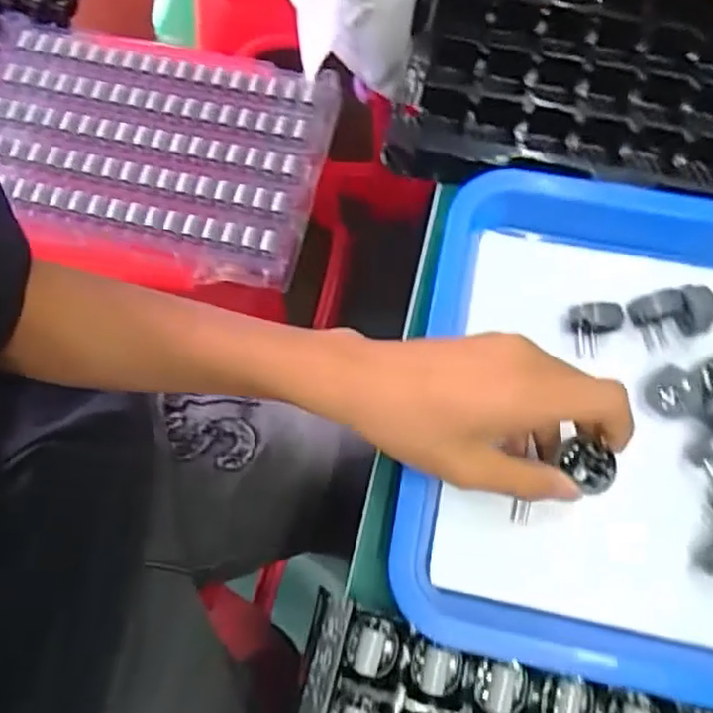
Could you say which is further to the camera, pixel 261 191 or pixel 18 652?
pixel 261 191

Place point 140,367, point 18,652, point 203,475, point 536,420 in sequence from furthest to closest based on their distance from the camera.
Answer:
point 203,475
point 18,652
point 140,367
point 536,420

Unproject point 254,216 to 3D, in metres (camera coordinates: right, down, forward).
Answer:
(-0.101, -0.139, 0.646)

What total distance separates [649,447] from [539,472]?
10.3 cm

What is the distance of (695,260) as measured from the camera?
1.327 feet

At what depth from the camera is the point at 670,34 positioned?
41.5 cm

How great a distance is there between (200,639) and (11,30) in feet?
2.146

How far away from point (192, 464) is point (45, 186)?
0.351 m

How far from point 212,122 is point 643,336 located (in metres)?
0.483

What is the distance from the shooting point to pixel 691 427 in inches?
14.45

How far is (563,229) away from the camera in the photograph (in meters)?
0.404

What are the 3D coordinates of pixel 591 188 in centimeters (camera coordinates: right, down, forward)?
(13.7, -9.8, 38.5)

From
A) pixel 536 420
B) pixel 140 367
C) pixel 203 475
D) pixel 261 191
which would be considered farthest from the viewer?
pixel 261 191

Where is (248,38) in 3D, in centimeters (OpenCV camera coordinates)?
(-13.9, -40.8, 82.9)

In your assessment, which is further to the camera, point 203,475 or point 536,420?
point 203,475

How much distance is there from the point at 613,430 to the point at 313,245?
988 mm

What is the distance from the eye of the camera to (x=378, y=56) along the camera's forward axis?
2.308 ft

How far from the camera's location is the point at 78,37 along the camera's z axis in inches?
26.99

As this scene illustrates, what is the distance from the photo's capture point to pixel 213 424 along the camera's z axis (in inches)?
20.67

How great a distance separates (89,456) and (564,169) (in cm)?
36.6

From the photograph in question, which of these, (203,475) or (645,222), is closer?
(645,222)

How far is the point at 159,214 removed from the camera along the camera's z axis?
0.644 m

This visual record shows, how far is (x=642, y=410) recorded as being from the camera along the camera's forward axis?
1.238ft
